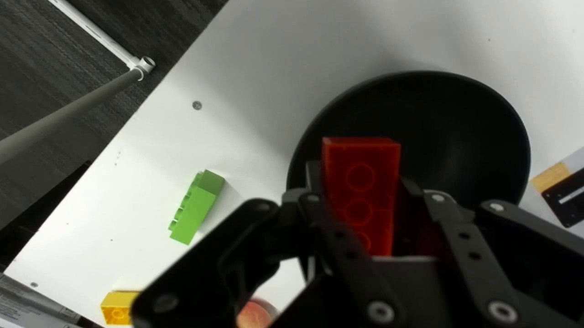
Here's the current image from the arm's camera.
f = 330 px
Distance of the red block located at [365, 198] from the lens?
The depth is 6.1 in.

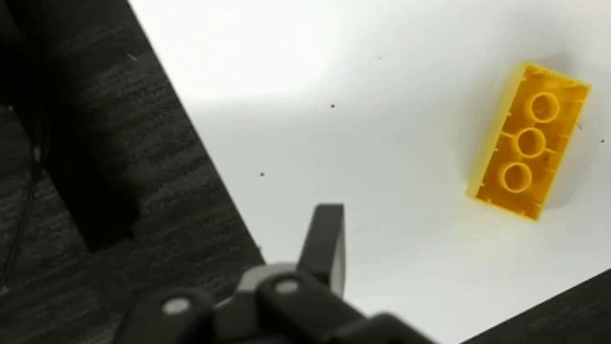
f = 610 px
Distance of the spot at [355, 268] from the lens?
The depth is 11.5 in.

